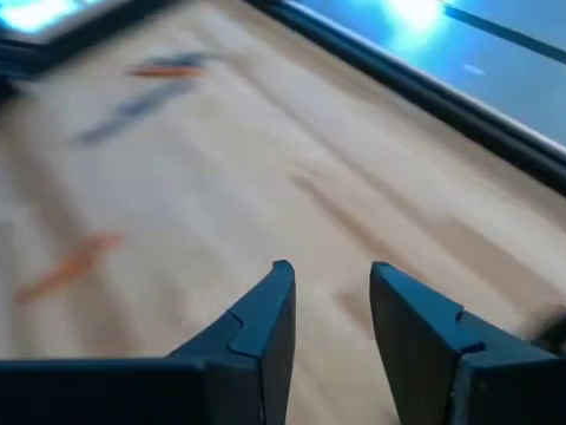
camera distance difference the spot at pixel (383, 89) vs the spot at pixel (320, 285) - 10.2 cm
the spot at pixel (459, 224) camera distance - 28.6 cm
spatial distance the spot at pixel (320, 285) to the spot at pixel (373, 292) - 18.8 cm
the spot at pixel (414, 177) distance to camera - 31.9 cm
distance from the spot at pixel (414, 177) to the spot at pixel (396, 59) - 14.4 cm
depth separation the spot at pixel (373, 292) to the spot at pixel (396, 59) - 28.6 cm
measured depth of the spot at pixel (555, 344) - 19.1 cm
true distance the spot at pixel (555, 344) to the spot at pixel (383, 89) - 27.9 cm
